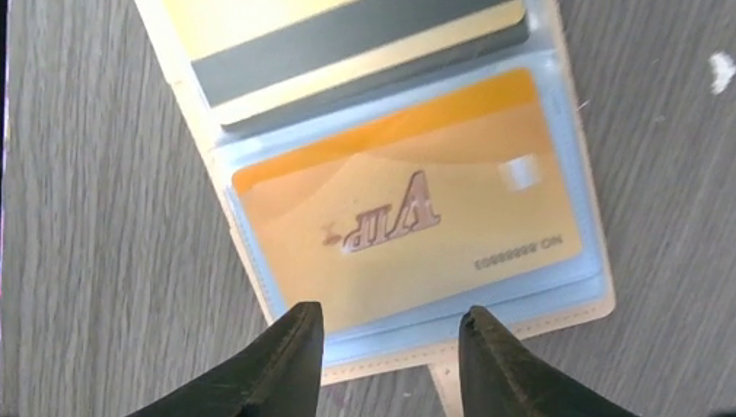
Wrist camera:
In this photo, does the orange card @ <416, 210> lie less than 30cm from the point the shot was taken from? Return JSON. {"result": true}
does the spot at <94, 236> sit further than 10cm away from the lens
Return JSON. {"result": true}
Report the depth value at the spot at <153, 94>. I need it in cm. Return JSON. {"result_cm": 18.0}
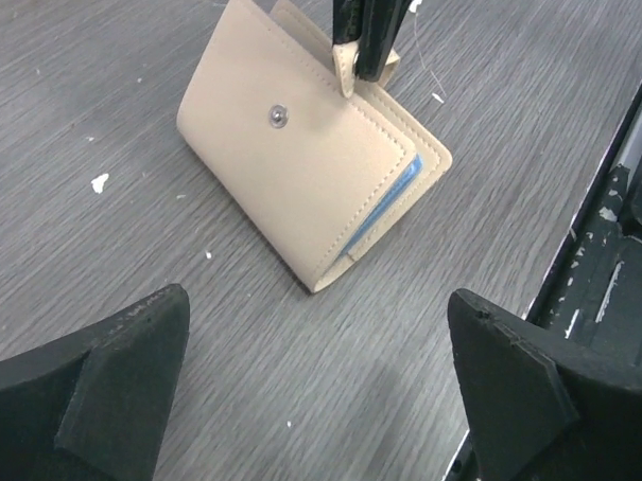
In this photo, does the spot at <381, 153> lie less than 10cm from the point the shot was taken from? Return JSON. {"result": false}
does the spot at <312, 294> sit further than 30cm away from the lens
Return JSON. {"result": false}
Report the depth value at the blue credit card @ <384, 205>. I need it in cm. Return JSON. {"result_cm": 16.8}
